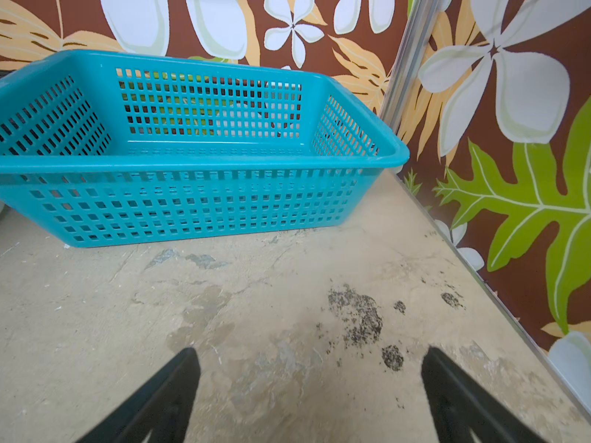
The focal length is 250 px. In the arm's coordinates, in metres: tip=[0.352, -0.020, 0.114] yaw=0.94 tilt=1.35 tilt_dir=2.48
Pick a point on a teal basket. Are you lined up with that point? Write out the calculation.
Teal basket: at (127, 148)
Going straight down, the gripper lands at: (288, 437)
Gap right in the picture ≈ -0.249 m
Gap up in the picture ≈ 0.286 m
Picture right, in the arm's axes = (cos(yaw), sin(yaw)) = (cos(0.94), sin(0.94)) = (0.590, 0.808)
Picture up, in the arm's axes = (-sin(yaw), cos(yaw)) = (-0.808, 0.590)
Move = gap right · picture right + gap up · picture up = -0.249 · (0.590, 0.808) + 0.286 · (-0.808, 0.590) = (-0.378, -0.032) m
New position = tip + move = (0.352, -0.020) + (-0.378, -0.032) = (-0.026, -0.052) m
Length of the move = √((-0.378)² + (-0.032)²) = 0.379 m
Lined up (within 0.02 m)? 0.379 ≥ 0.02, so no
